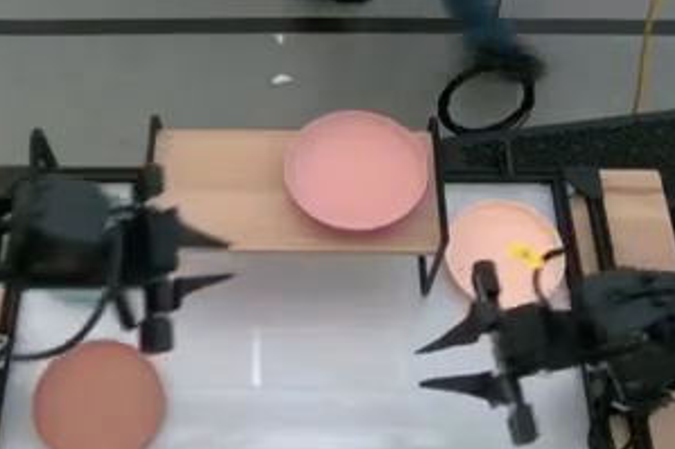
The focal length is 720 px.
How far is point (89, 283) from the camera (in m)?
0.66
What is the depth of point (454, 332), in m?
0.71
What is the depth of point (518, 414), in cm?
65.9
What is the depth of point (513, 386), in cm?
68.1
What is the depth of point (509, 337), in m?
0.64
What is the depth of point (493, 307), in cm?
70.2
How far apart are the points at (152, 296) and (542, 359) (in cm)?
36.4
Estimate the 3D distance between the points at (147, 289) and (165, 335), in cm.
5.3
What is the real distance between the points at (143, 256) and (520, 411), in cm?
36.9
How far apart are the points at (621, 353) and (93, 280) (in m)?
0.50
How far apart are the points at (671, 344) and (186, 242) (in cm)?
46.2
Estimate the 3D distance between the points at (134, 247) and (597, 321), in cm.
40.6
